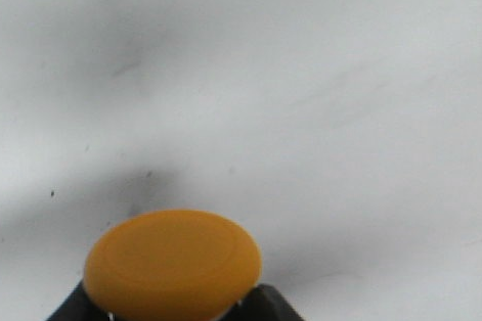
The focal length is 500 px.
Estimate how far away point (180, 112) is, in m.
0.169
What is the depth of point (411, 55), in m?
0.172
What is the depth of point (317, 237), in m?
0.188
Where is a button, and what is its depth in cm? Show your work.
Position in the image: (169, 270)
Endpoints: (85, 270), (260, 270)
Apparent size = 260 - 85 = 175 px
Real size ≈ 3.9 cm
Distance from the camera = focal length * real size / apparent size = 500 * 3.9 / 175 = 11.1 cm
